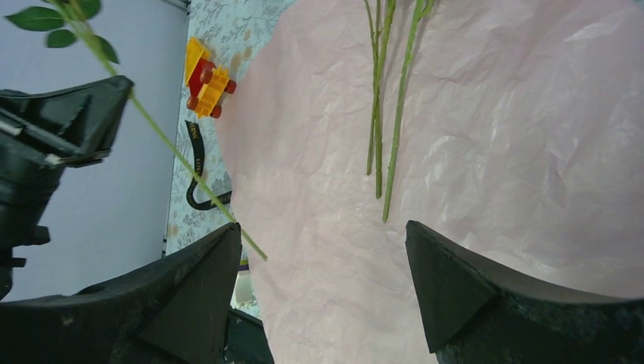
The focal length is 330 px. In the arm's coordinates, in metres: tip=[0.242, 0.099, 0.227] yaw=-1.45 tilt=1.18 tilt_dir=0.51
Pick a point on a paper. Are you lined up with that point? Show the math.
Paper: pixel (519, 178)
Going straight down, the gripper lands at: (483, 229)
Gap right in the image ≈ 0.035 m
Gap up in the image ≈ 0.043 m
Image right, in the arm's axes = (cos(yaw), sin(yaw)) = (cos(-1.45), sin(-1.45)) = (0.121, -0.993)
Image up, in the arm's axes = (-sin(yaw), cos(yaw)) = (0.993, 0.121)
Move = gap right × image right + gap up × image up = 0.035 × (0.121, -0.993) + 0.043 × (0.993, 0.121) = (0.047, -0.030) m
Goal = tip + move = (0.242, 0.099) + (0.047, -0.030) = (0.289, 0.069) m
Length of the move = √(0.047² + (-0.030)²) = 0.056 m
Lined up (within 0.02 m)? 0.056 ≥ 0.02, so no
